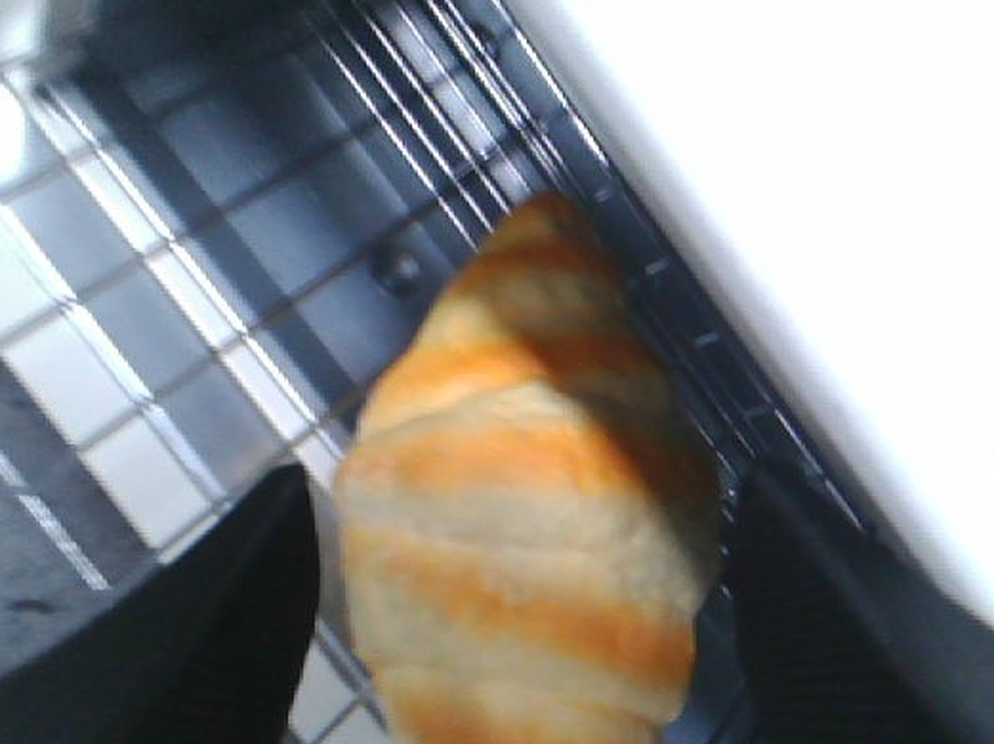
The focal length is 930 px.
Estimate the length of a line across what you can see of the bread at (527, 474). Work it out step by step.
Real size: about 7.8 cm
Opposite edges: (338, 474), (720, 474)
Size in pixels = 720 - 338 = 382 px
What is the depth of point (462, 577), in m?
0.17
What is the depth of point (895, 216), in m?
0.11
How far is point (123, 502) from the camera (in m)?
0.20
